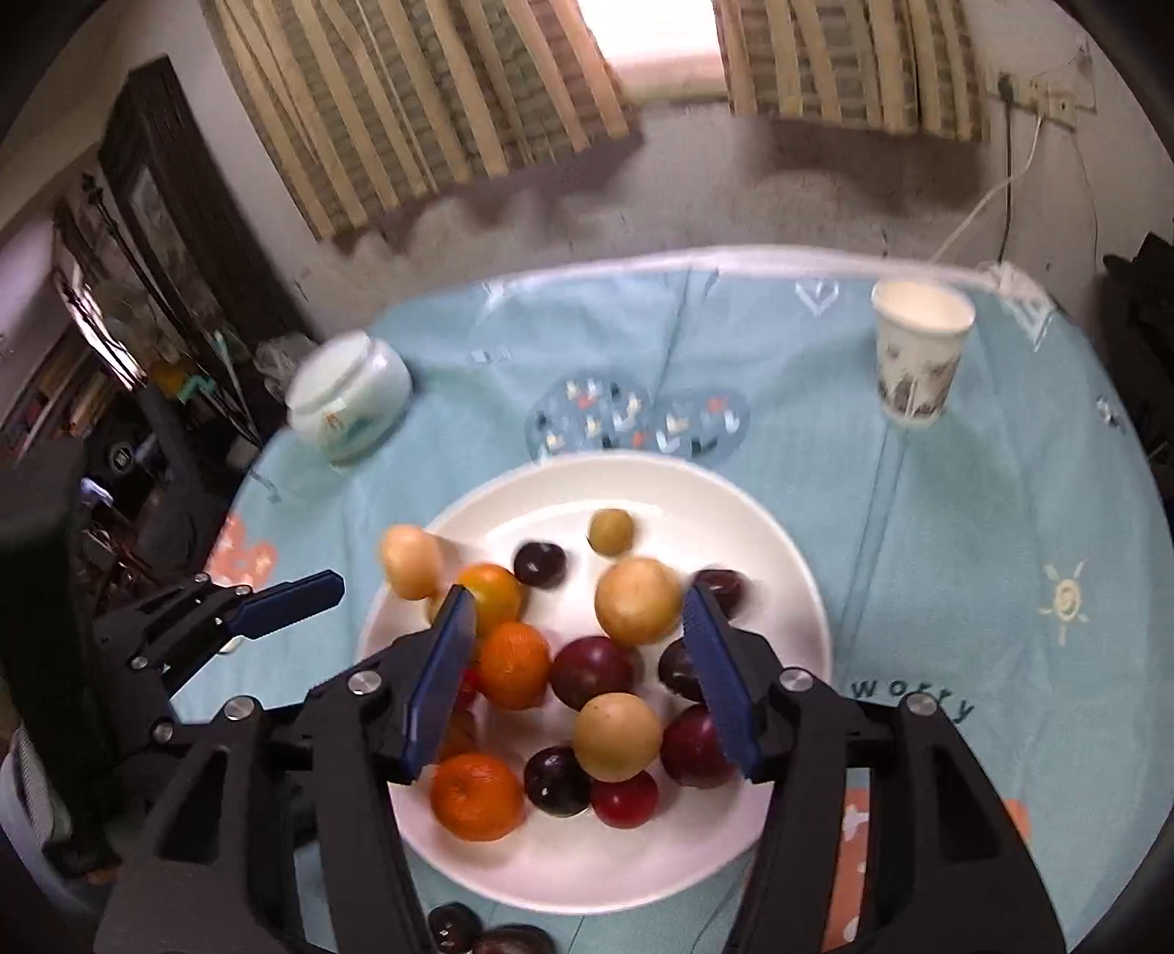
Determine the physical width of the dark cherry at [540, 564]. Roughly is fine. Around 30 millimeters.
